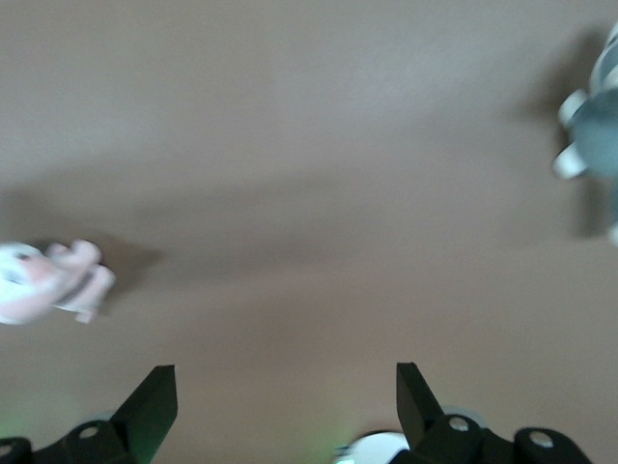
<question>What's the depth of point (236, 308) in this frame (centimetres)?</question>
<answer>Somewhere near 66.0 centimeters.</answer>
<question>What's the camera's distance to point (37, 197) (centimetres)?</question>
<answer>It's 63.6 centimeters away.</answer>
<question>Which one is more in the foreground, point (181, 233) or point (463, 427)?</question>
<answer>It's point (463, 427).</answer>
